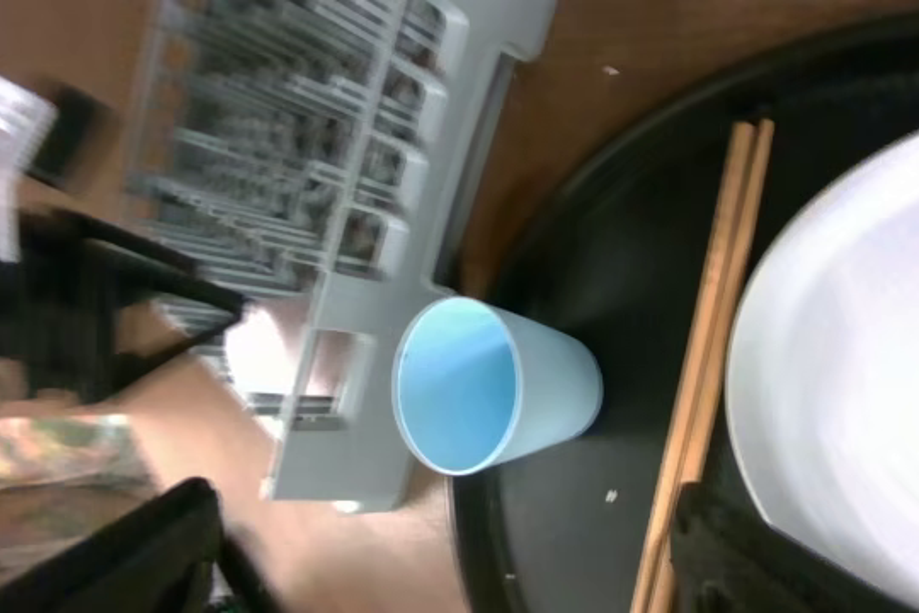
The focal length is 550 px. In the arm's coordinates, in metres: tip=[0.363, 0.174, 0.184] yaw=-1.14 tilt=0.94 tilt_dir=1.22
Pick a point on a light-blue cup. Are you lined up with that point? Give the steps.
Light-blue cup: at (497, 377)
Going straight down, the gripper lands at: (749, 450)
Gap right in the image ≈ -0.112 m
Gap up in the image ≈ 0.032 m
Image right, in the arm's axes = (cos(yaw), sin(yaw)) = (cos(-1.14), sin(-1.14)) = (0.418, -0.909)
Image up, in the arm's axes = (-sin(yaw), cos(yaw)) = (0.909, 0.418)
Move = gap right · image right + gap up · image up = -0.112 · (0.418, -0.909) + 0.032 · (0.909, 0.418) = (-0.018, 0.115) m
Goal = tip + move = (0.363, 0.174) + (-0.018, 0.115) = (0.345, 0.289) m
Length of the move = √((-0.018)² + 0.115²) = 0.116 m
Lined up (within 0.02 m)? 0.116 ≥ 0.02, so no
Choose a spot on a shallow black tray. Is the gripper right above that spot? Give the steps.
Shallow black tray: at (863, 84)
Going straight down, the gripper lands at: (749, 450)
Gap right in the image ≈ 0.049 m
Gap up in the image ≈ 0.143 m
Image right, in the arm's axes = (cos(yaw), sin(yaw)) = (cos(-1.14), sin(-1.14)) = (0.418, -0.909)
Image up, in the arm's axes = (-sin(yaw), cos(yaw)) = (0.909, 0.418)
Move = gap right · image right + gap up · image up = 0.049 · (0.418, -0.909) + 0.143 · (0.909, 0.418) = (0.150, 0.015) m
Goal = tip + move = (0.363, 0.174) + (0.150, 0.015) = (0.513, 0.189) m
Length of the move = √(0.150² + 0.015²) = 0.151 m
Lined up (within 0.02 m)? 0.151 ≥ 0.02, so no
